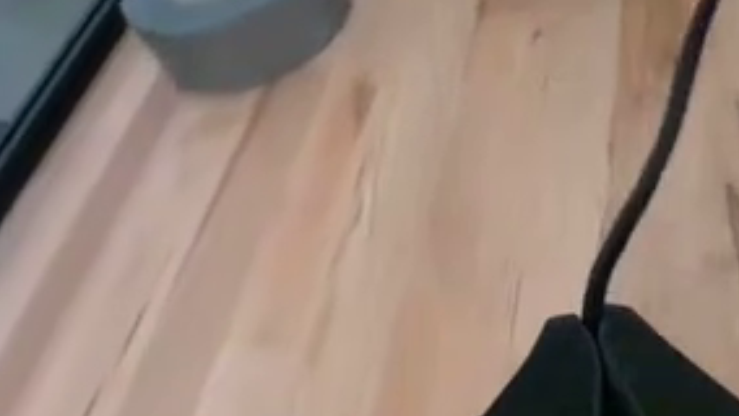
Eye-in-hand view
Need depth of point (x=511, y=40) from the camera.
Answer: 490 mm
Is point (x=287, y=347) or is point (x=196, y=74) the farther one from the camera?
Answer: point (x=196, y=74)
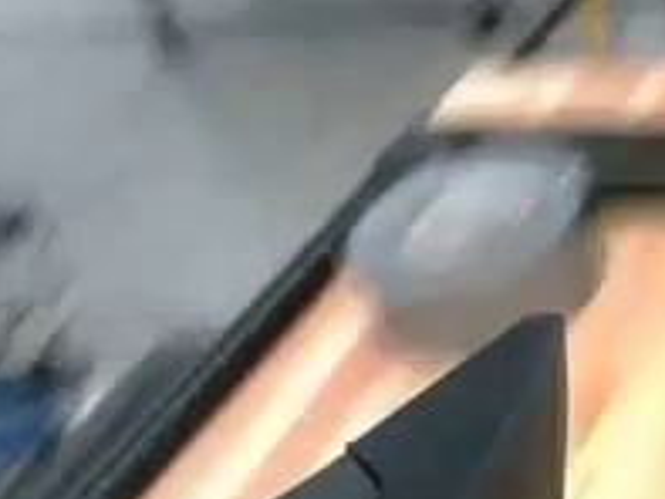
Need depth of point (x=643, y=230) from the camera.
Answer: 617 mm
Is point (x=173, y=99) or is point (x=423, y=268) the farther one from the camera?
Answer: point (x=173, y=99)
